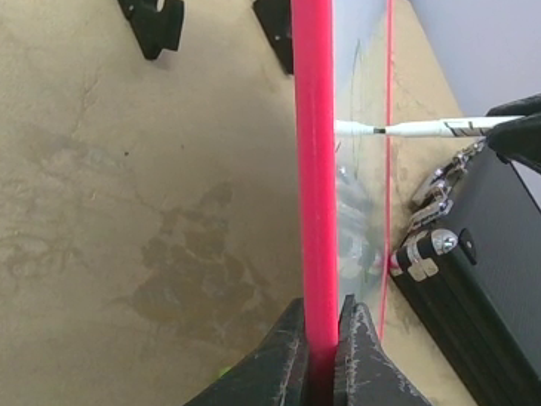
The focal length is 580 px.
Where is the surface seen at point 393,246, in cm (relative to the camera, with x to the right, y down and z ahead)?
(10.4, 3.7, 48.0)

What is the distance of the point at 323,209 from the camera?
4.08 inches

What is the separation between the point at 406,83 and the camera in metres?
0.70

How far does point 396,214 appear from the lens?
51.6 centimetres

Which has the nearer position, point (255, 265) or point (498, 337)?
point (255, 265)

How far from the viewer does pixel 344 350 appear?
114 millimetres

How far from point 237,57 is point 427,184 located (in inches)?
9.20

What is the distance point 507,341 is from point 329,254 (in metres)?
0.39

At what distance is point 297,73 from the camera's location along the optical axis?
97mm

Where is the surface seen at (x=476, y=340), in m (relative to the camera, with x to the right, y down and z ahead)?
(0.165, 0.111, 0.444)

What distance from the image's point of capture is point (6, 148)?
277 mm

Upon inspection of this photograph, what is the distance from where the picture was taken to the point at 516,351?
0.43 meters

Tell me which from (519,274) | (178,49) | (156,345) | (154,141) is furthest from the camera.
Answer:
(519,274)

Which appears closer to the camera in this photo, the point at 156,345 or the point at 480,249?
the point at 156,345

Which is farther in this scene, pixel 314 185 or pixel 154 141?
pixel 154 141

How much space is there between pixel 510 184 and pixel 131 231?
461 mm

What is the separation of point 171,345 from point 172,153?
4.61 inches

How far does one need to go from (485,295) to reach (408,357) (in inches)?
3.06

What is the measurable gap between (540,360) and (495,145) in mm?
247

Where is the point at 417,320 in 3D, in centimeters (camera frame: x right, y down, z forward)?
(12.0, 9.7, 45.9)

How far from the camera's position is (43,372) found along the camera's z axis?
239 millimetres

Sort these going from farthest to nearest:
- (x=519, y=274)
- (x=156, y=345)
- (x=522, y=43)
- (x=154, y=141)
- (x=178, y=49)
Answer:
(x=522, y=43), (x=519, y=274), (x=178, y=49), (x=154, y=141), (x=156, y=345)

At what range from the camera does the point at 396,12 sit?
2.663 ft
